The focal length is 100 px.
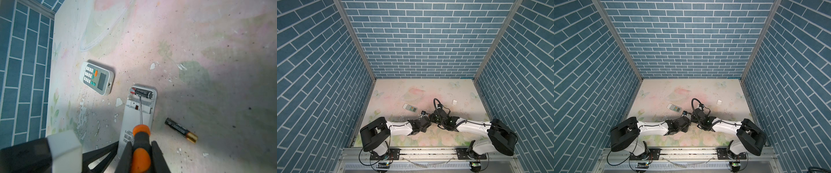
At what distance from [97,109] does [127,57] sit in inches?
5.72

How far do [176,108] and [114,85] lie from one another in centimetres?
14.0

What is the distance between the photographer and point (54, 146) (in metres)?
0.078

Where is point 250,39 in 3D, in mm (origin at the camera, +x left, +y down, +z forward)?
(-120, -54, 108)

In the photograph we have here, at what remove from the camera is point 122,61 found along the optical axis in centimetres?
21.3

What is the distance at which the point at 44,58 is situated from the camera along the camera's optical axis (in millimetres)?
524

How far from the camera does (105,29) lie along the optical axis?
0.843ft

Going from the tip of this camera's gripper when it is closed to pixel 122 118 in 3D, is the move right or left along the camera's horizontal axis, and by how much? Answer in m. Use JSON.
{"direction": "left", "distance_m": 0.037}

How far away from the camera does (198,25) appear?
13.7cm

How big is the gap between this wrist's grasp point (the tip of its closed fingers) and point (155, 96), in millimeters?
81

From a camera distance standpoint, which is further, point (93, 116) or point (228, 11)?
point (93, 116)

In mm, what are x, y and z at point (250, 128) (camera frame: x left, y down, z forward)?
(-114, 37, 102)

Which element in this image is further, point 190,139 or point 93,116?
point 93,116

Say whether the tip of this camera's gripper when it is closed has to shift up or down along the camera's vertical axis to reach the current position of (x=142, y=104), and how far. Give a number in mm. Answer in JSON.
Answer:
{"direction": "up", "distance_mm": 29}

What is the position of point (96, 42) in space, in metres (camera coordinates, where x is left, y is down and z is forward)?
(0.127, -0.127, 0.277)

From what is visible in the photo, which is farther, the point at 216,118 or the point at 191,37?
the point at 191,37

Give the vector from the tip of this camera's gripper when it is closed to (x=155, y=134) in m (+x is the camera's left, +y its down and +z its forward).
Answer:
(-0.024, 0.017, 0.064)

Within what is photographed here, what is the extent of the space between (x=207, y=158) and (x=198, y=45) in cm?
13.7

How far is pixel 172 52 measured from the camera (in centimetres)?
15.4

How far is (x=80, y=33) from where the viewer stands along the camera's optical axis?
0.337 m

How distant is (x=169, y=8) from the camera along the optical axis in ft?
0.533

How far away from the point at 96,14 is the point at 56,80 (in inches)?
12.81

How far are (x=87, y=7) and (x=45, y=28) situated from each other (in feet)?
1.368

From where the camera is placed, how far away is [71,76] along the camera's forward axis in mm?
350

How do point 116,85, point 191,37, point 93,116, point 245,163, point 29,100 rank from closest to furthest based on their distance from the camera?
1. point 245,163
2. point 191,37
3. point 116,85
4. point 93,116
5. point 29,100

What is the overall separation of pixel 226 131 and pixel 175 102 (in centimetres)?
6.3

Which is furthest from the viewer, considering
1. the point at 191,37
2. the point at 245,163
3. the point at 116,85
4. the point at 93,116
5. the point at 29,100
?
the point at 29,100
